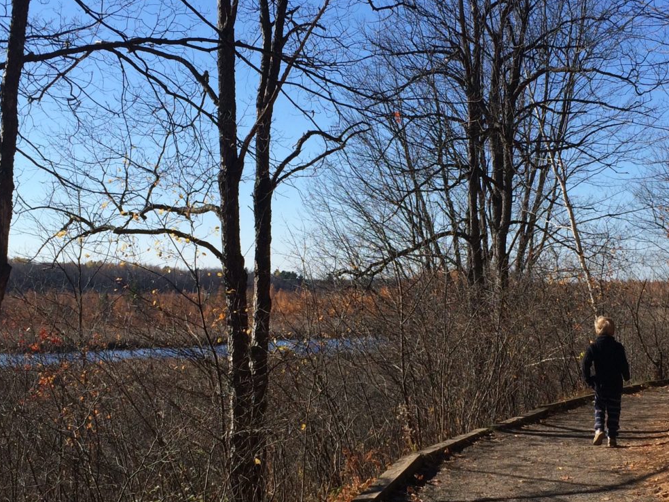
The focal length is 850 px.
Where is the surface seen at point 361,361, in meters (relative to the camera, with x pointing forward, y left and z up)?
(13.02, -0.42, -1.69)

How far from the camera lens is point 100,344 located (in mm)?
9494

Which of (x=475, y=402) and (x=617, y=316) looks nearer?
(x=475, y=402)

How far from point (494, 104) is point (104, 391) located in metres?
13.1

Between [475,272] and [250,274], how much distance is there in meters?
8.95

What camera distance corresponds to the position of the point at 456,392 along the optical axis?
1301cm

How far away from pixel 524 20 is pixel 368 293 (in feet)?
32.8

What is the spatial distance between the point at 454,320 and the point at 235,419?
21.9 feet

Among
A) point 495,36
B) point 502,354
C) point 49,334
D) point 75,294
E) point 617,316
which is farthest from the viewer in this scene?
point 617,316

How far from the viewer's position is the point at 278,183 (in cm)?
987

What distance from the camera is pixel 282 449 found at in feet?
29.6

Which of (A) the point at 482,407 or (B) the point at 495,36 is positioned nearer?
(A) the point at 482,407

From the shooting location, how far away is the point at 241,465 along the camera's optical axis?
7.34 m

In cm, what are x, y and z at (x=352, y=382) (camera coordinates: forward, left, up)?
(1331, -28, -207)

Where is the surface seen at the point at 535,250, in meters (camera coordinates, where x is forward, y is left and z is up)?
(21.88, -5.23, 0.01)

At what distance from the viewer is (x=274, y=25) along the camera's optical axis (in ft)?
31.9

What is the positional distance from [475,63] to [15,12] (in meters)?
13.6

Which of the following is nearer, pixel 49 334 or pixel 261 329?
pixel 261 329

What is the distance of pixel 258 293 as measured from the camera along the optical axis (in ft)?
30.7

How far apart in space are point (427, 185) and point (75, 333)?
10713 millimetres

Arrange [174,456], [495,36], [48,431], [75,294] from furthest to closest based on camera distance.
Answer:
[495,36] > [75,294] > [48,431] > [174,456]

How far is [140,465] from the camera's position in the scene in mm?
5732

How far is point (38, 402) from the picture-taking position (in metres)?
11.5
